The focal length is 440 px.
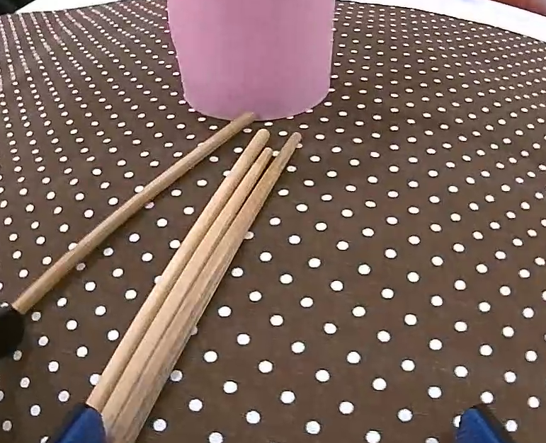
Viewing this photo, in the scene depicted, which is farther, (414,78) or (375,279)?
(414,78)

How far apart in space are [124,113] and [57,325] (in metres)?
0.13

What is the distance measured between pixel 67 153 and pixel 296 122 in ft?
0.38

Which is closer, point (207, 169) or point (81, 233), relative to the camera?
point (81, 233)

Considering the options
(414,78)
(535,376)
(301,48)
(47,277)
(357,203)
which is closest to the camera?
(535,376)

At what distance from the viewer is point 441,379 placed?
0.12 m

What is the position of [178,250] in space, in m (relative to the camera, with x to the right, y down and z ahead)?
(-0.033, 0.010, 0.152)

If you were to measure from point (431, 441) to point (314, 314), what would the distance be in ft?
0.18

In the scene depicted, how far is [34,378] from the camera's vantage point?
122mm

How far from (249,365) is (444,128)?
15.3cm

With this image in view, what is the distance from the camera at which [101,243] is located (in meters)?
0.16

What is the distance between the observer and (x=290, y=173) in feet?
0.60

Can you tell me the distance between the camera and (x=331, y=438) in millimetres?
108

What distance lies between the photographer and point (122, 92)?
0.802 feet

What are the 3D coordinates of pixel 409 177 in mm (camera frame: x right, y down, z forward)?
(58, -20, 179)

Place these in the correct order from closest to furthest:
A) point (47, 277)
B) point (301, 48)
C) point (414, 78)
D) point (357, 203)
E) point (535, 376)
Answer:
point (535, 376) < point (47, 277) < point (357, 203) < point (301, 48) < point (414, 78)

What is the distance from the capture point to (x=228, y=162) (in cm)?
18.9

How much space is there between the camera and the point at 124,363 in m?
0.12

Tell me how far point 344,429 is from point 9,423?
10.6 centimetres

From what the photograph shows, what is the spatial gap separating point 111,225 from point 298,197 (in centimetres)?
7.4

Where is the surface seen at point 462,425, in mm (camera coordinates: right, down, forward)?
(50, 52, 98)

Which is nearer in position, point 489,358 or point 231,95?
point 489,358

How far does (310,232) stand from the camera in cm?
15.9
